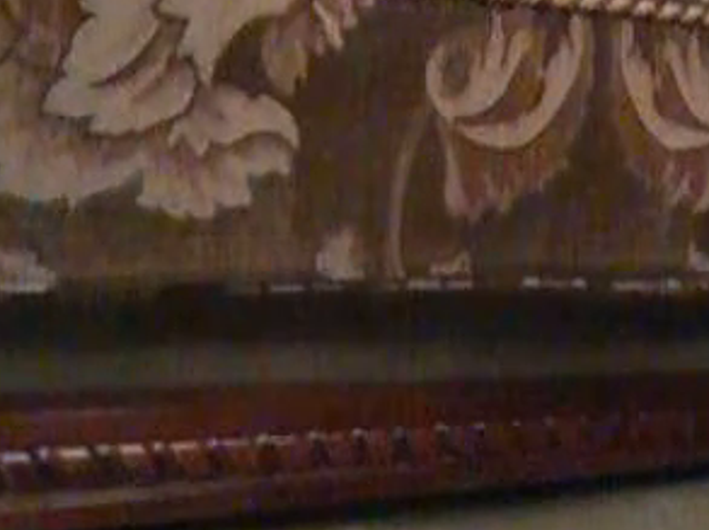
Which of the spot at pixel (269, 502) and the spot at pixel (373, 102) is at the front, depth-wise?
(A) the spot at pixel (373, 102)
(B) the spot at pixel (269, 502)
A
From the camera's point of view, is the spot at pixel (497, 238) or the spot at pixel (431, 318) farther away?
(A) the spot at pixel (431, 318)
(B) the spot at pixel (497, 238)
A
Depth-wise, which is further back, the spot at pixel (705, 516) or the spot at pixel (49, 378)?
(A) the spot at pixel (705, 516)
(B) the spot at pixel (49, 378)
A
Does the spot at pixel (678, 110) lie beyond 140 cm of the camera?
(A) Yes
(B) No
B
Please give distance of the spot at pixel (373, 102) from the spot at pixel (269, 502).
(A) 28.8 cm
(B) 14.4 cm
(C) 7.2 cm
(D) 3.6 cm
A
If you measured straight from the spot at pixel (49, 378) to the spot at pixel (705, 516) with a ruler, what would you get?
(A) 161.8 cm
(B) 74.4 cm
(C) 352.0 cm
B
